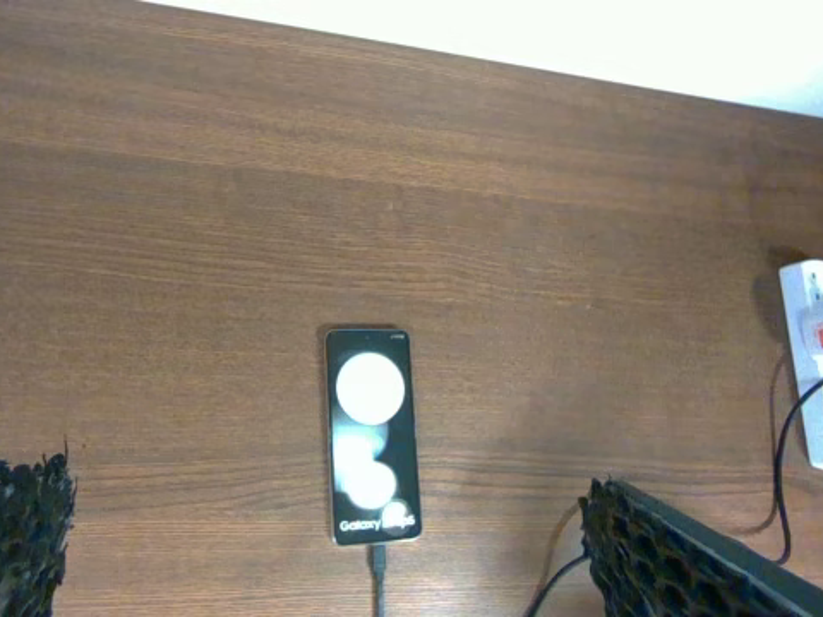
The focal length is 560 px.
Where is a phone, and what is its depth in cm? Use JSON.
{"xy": [369, 384], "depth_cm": 44.9}
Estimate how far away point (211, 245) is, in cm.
45.2
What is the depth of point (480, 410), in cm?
47.3
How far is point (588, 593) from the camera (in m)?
0.459
